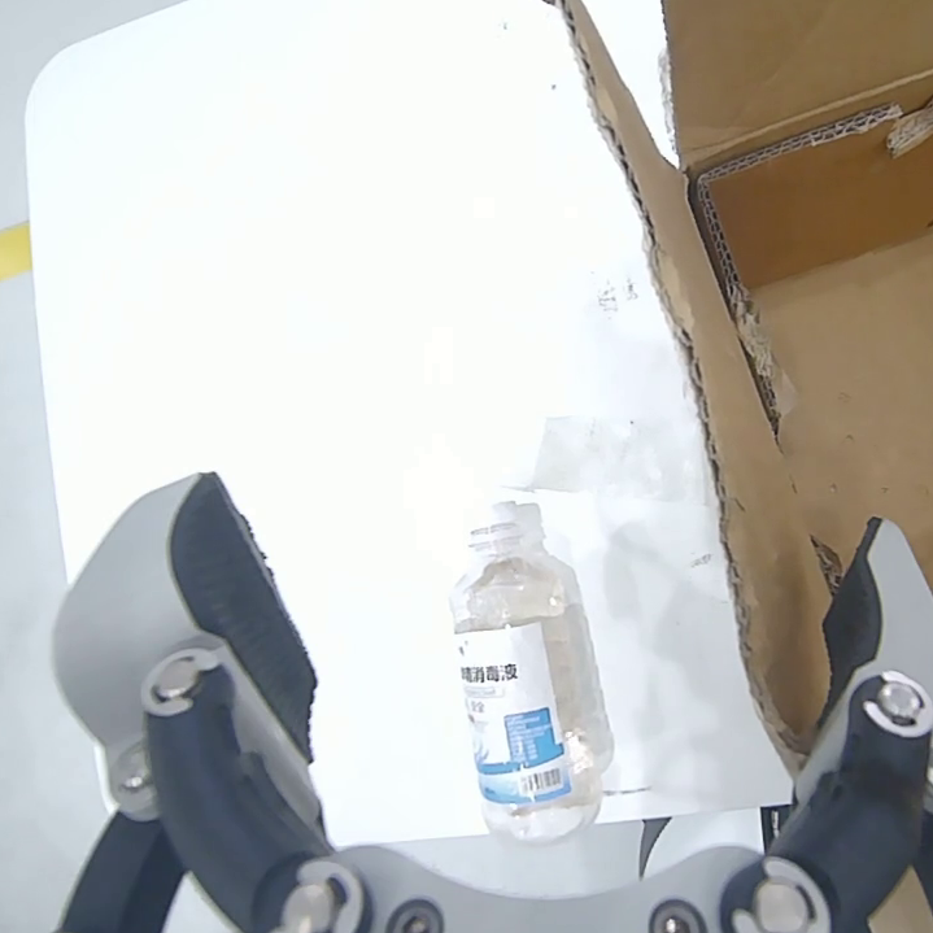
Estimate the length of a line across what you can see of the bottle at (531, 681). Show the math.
Actual span: about 17.9 cm
Opposite edges: (503, 502), (557, 837)
Apparent span = sqrt((557 - 503)^2 + (837 - 502)^2) = 339 px
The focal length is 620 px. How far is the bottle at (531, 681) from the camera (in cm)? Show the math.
Depth = focal length * actual span / apparent span = 620 * 17.9 / 339 = 32.7 cm
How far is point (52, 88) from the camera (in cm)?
42.8
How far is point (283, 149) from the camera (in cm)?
40.2
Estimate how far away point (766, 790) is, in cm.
36.0
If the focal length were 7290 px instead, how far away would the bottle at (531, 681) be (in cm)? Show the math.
Depth = focal length * actual span / apparent span = 7290 * 17.9 / 339 = 384.9 cm
